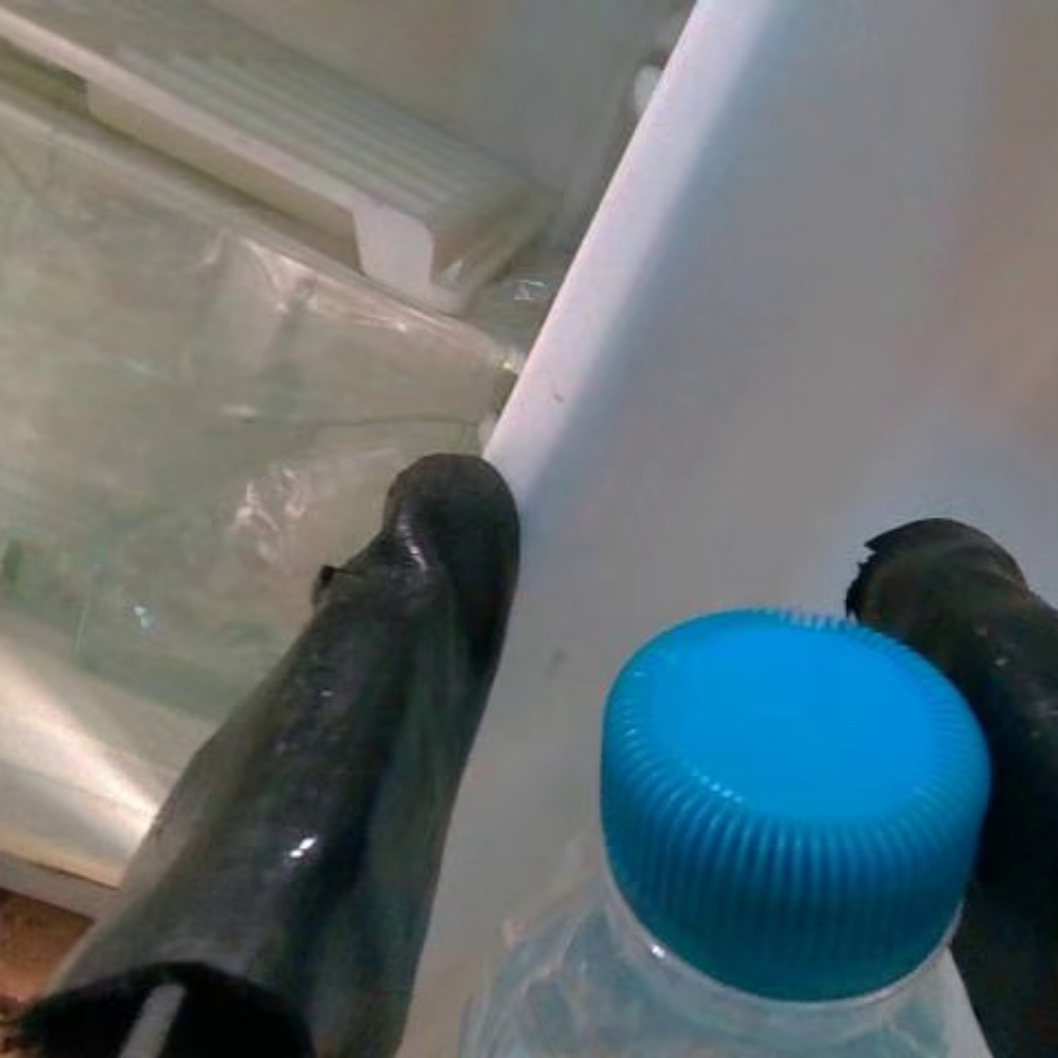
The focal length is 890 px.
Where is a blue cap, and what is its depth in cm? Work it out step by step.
Location: (799, 772)
Edge pixels: (767, 995), (814, 619)
Apparent size = sqrt((814 - 767)**2 + (995 - 619)**2) = 379 px
Physical size ~ 2.8 cm
Depth = focal length * physical size / apparent size = 890 * 2.8 / 379 = 6.6 cm
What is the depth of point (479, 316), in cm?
30.0
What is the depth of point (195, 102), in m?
0.27
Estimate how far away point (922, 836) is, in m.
0.06
